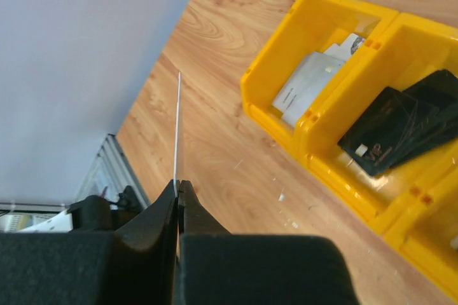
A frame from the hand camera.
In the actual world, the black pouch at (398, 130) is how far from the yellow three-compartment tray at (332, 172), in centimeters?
8.2
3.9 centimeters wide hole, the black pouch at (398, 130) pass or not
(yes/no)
no
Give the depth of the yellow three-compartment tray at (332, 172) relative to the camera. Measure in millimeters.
304
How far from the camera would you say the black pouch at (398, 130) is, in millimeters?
294
